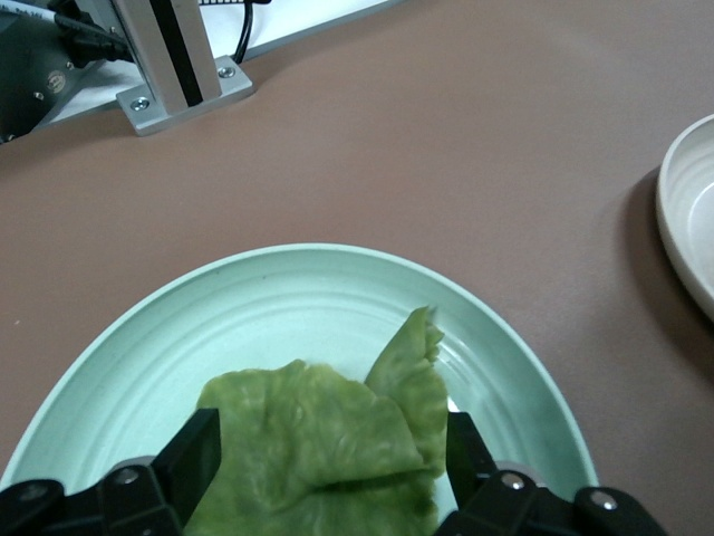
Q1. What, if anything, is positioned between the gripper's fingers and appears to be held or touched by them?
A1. A green leaf

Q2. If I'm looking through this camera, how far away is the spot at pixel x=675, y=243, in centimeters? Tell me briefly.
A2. Approximately 20.2 cm.

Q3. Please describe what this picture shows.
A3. A black two-fingered gripper is at a green leaf over a pale green plate on a brown surface, with part of a white bowl at the right and metal equipment at the upper left.

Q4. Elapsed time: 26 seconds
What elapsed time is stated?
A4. The stated elapsed time is 26 seconds.

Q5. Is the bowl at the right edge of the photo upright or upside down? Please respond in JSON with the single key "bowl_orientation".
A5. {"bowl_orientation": "upright"}

